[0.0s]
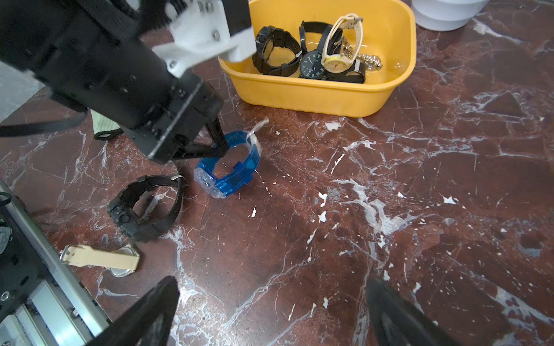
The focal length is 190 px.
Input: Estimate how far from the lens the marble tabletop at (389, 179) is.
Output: 23.9 cm.
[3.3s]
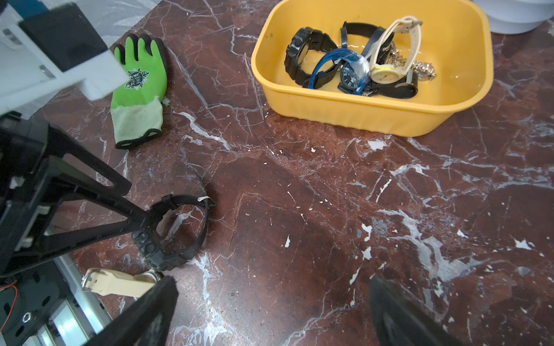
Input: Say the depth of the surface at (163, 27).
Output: 40.9 cm.
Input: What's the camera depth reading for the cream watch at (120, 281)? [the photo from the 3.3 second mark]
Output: 20.3 cm.
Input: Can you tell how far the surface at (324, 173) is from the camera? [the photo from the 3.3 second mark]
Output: 24.3 cm.
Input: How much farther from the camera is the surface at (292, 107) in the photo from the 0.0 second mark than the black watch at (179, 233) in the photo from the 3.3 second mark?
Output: 4.1 cm.
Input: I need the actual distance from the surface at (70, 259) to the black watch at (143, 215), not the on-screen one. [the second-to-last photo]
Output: 7.9 cm.
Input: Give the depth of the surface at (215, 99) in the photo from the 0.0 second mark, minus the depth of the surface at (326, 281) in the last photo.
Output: -4.9 cm.
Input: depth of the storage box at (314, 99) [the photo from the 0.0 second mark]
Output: 25.3 cm.
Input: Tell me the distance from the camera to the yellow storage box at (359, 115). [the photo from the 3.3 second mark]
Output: 22.1 cm.
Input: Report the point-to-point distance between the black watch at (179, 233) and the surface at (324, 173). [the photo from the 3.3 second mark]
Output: 19.4 cm.
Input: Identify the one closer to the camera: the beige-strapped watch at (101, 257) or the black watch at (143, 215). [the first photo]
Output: The beige-strapped watch.
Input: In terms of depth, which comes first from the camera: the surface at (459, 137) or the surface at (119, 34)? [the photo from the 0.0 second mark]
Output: The surface at (119, 34).
